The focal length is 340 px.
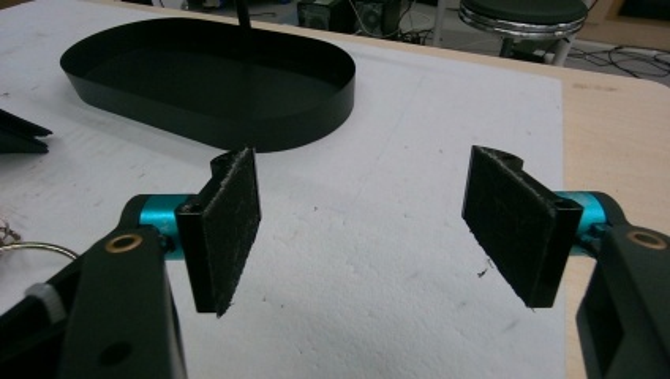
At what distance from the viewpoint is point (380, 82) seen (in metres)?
0.336

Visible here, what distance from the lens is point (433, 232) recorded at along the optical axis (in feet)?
0.656

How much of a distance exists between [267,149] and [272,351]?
0.479 feet

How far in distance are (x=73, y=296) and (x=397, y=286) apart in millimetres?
139

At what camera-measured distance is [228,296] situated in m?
0.085

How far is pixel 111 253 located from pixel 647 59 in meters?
2.529

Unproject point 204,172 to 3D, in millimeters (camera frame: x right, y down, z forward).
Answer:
(-92, -11, 242)

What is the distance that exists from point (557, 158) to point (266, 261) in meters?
0.216

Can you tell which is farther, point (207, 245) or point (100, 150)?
point (100, 150)

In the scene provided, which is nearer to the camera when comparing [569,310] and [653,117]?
[569,310]

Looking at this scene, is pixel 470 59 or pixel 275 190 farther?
pixel 470 59

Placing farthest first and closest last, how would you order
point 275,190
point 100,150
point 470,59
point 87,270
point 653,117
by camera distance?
point 470,59
point 653,117
point 100,150
point 275,190
point 87,270

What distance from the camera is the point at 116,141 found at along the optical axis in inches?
10.73

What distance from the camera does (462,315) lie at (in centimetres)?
16.3

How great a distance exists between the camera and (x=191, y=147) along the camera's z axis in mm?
265

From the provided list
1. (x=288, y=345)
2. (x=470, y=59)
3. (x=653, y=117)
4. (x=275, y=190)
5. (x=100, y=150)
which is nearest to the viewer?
(x=288, y=345)

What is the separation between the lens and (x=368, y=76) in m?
0.345

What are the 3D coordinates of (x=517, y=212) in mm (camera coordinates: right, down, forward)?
(45, 6, 84)

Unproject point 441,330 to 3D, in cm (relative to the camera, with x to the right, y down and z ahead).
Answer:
(4.9, 6.5, 15.8)

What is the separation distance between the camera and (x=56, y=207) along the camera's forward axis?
8.69 inches

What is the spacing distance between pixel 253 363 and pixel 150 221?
9.7 centimetres

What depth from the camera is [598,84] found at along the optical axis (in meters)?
0.362

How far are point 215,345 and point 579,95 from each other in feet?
1.283
